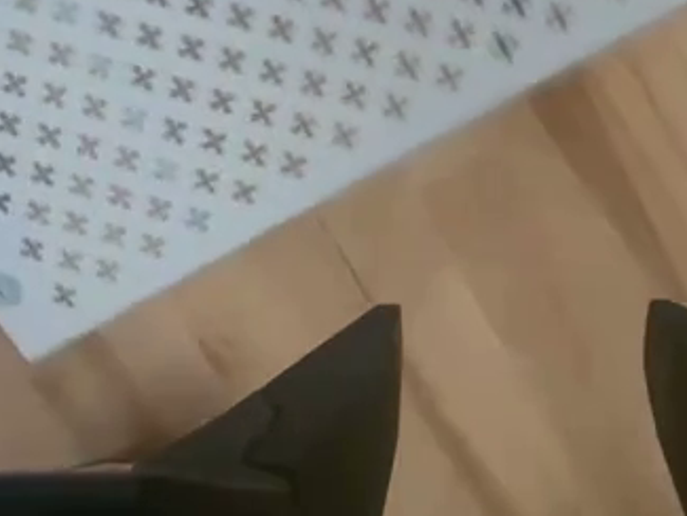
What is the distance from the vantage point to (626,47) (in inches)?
11.07

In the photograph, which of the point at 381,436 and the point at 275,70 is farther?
the point at 275,70

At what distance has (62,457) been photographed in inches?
16.12

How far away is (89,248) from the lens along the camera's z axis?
0.212m

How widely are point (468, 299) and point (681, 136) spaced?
0.415 ft

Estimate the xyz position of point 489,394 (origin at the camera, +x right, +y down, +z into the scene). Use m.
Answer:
(0.075, 0.069, 0.346)

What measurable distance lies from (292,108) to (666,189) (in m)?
0.195

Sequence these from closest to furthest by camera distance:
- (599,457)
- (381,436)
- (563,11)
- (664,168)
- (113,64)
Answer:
(381,436) → (563,11) → (113,64) → (664,168) → (599,457)

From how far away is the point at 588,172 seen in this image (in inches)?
11.86

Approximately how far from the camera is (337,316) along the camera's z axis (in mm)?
351

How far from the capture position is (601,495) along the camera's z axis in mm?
350

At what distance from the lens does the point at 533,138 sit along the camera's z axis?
302 millimetres

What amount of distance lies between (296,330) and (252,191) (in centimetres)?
17.1

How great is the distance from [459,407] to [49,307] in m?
0.205

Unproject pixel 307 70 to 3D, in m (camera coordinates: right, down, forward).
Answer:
(-0.009, -0.050, 0.183)

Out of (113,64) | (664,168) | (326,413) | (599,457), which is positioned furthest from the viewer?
(599,457)

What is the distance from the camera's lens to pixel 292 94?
0.610 feet

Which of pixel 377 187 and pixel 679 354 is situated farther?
pixel 377 187

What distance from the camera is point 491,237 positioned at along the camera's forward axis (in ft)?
1.053

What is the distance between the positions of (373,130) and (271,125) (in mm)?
28

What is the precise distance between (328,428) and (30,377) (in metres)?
0.369

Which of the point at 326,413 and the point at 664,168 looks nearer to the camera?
the point at 326,413

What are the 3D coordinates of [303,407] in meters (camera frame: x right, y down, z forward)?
(-0.004, 0.015, 0.072)
